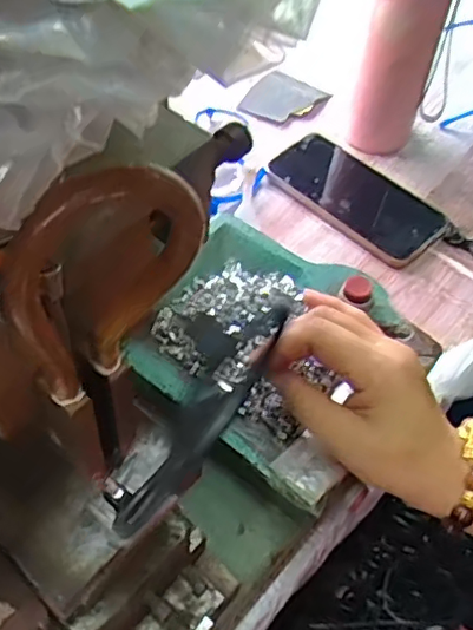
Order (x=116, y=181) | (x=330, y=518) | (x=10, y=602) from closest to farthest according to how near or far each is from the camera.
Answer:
(x=116, y=181), (x=10, y=602), (x=330, y=518)

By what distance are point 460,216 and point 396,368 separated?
30.2 centimetres

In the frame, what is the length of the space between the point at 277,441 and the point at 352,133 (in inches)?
15.35

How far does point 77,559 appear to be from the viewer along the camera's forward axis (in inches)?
9.85

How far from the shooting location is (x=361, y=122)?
67.7 cm

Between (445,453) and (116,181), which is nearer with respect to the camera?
(116,181)

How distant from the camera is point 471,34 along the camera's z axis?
728 millimetres

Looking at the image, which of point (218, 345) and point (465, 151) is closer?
point (218, 345)

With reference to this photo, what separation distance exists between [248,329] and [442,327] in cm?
17.8

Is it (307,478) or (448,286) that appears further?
(448,286)

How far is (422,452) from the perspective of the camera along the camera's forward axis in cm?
37.2

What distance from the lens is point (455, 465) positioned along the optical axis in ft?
1.243

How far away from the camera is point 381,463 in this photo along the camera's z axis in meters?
0.370

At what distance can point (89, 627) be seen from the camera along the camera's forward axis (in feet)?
0.962

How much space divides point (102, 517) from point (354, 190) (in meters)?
0.448

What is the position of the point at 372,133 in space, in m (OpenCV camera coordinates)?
(0.136, -0.184, 0.691)

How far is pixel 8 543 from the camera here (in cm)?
25.2

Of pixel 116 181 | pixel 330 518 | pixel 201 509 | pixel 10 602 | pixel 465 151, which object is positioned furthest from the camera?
pixel 465 151

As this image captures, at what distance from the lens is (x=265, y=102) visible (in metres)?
0.706

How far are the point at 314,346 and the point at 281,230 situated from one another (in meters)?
0.254

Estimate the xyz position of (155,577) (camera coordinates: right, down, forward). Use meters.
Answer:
(-0.038, 0.122, 0.312)

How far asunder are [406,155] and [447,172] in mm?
43

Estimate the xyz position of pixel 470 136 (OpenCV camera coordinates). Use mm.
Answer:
(233, -180, 695)
